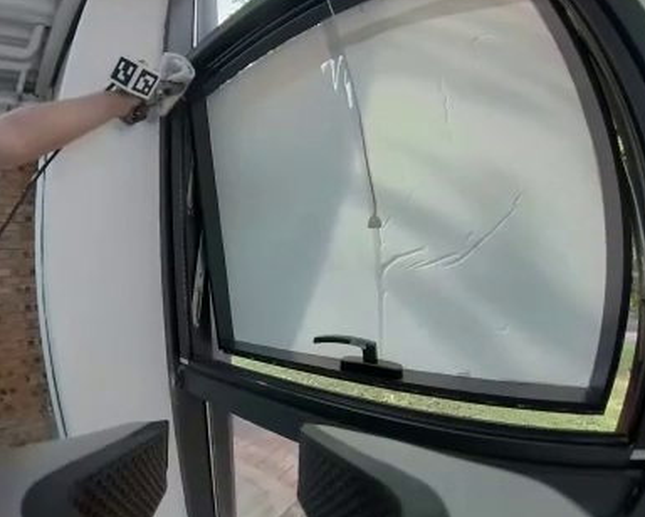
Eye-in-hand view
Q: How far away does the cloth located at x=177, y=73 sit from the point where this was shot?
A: 48.1 centimetres
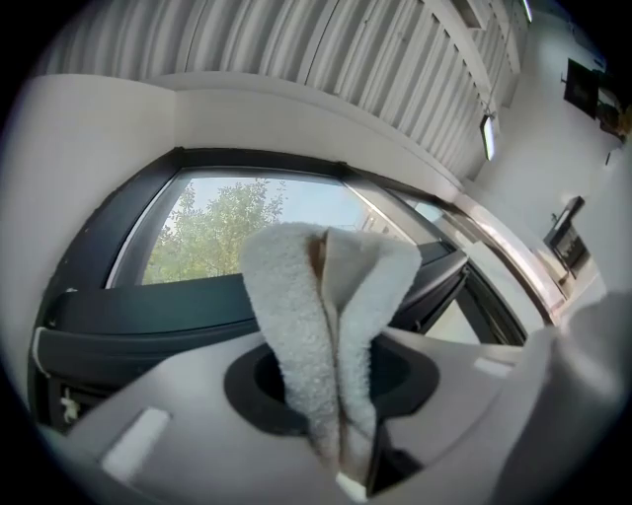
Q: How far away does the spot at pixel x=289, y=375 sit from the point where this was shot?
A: 6.2 centimetres
